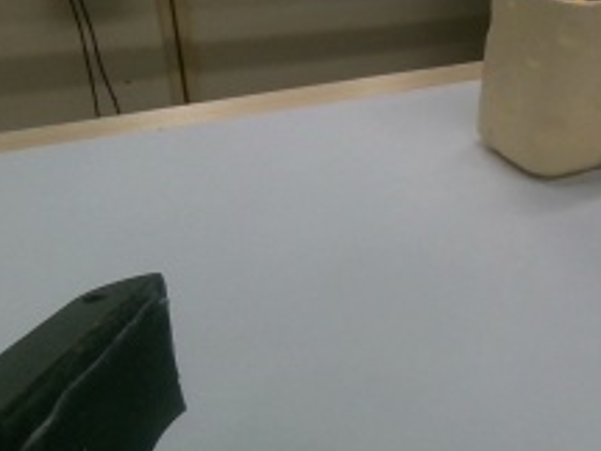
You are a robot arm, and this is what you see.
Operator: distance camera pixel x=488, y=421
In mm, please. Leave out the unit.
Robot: 212
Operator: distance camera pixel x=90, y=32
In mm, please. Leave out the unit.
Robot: 1434
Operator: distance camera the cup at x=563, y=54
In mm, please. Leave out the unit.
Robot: 321
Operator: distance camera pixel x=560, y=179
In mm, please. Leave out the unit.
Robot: 366
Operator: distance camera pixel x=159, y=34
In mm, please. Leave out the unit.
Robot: 1503
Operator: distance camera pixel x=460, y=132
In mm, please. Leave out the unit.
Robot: 429
